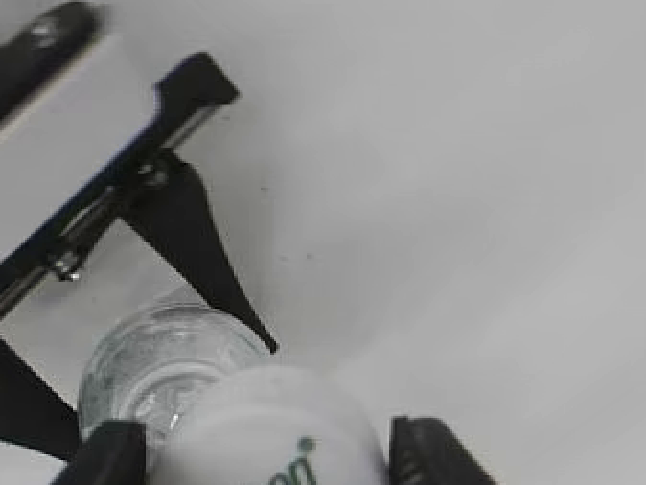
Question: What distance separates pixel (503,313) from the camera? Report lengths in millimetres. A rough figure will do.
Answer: 380 mm.

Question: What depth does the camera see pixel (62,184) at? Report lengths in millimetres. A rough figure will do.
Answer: 203 mm.

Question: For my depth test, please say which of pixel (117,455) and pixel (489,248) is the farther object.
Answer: Pixel (489,248).

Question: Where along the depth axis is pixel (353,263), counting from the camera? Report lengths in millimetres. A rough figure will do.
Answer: 373 mm.

